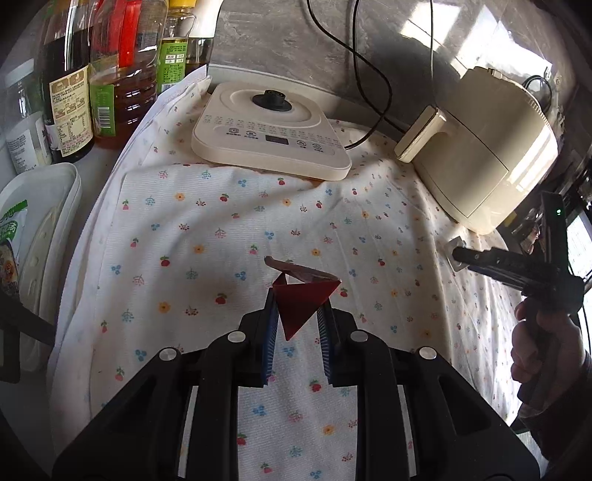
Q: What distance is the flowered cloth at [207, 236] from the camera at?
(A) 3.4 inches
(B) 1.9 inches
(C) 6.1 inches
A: C
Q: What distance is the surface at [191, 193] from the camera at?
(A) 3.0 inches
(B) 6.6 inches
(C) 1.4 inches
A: B
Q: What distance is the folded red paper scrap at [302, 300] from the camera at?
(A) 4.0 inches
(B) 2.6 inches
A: A
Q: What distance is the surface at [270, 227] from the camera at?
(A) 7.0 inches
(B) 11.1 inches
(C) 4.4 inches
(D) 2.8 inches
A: A
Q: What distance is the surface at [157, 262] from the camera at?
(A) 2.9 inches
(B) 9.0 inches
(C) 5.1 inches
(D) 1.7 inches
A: C
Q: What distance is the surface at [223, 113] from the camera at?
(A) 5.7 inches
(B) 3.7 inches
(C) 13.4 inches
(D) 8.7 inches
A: D
